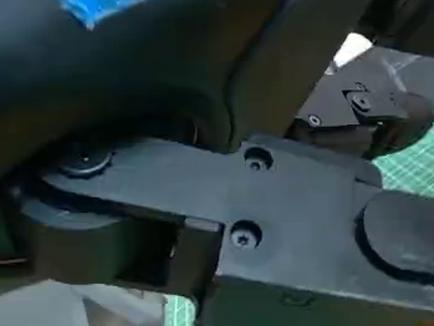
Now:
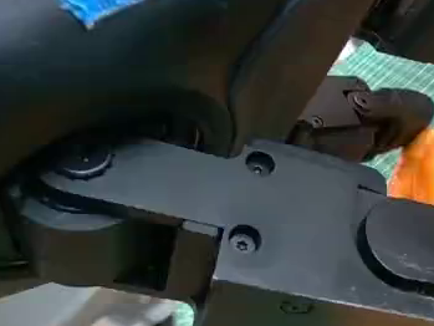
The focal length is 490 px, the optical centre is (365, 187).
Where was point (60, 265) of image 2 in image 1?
on the gripper
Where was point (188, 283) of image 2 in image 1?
on the gripper
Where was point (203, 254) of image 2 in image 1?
on the gripper
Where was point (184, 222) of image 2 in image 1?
on the gripper
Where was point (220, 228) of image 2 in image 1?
on the gripper
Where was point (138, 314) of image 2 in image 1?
out of view
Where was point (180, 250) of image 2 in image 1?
on the gripper
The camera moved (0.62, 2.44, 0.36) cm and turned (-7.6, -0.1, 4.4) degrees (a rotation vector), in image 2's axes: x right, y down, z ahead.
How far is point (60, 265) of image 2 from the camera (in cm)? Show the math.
In image 1: it moves with the camera, so can't triangulate
Estimated depth ≈ 6.3 cm
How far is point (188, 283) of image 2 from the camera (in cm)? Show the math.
In image 1: it moves with the camera, so can't triangulate
Estimated depth ≈ 7.0 cm
